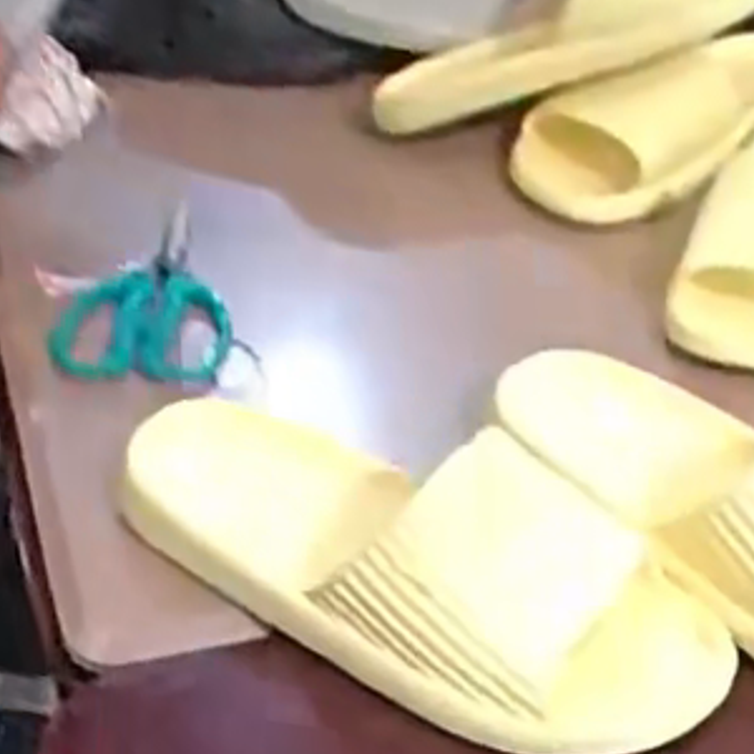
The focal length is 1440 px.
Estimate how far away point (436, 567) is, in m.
0.543
